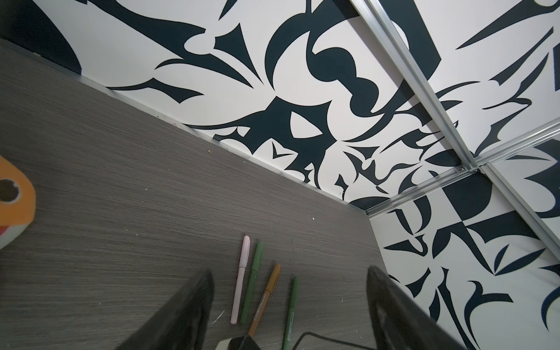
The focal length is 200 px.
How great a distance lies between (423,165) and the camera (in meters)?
0.718

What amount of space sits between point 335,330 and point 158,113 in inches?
24.52

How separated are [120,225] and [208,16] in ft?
1.133

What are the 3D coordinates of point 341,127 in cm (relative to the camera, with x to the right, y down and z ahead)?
(15.4, -10.5, 54.9)

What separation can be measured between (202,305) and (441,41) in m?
0.560

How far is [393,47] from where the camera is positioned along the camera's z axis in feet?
1.254

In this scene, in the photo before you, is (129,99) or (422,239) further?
(422,239)

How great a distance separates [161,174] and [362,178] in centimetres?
65.0

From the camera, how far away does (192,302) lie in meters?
0.083

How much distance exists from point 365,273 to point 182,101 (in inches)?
28.37

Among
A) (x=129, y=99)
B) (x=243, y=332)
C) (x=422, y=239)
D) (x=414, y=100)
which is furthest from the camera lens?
(x=422, y=239)

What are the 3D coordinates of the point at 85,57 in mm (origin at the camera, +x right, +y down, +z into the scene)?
(-370, -187, 358)

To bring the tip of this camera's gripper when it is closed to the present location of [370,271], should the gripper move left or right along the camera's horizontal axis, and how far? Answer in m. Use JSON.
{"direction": "right", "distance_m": 0.039}

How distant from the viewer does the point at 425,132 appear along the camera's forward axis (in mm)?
593

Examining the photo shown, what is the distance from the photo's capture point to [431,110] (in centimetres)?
49.4

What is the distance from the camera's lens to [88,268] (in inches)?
9.83

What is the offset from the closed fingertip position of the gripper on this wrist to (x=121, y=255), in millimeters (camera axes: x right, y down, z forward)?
(-234, 66, 183)

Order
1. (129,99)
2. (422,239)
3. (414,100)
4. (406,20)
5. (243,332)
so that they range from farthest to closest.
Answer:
1. (422,239)
2. (414,100)
3. (129,99)
4. (406,20)
5. (243,332)

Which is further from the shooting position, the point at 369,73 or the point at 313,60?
the point at 369,73

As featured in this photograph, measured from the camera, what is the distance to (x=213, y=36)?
1.172 ft

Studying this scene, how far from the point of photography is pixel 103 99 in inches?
14.37

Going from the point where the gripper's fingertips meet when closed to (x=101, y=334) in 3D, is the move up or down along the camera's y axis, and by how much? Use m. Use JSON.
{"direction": "down", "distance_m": 0.134}

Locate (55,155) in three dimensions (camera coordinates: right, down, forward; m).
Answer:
(-0.334, -0.015, 0.282)

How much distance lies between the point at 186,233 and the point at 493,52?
728 mm

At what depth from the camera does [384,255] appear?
33.36 inches

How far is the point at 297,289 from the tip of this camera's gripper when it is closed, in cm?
41.0

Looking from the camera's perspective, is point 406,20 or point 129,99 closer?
point 406,20
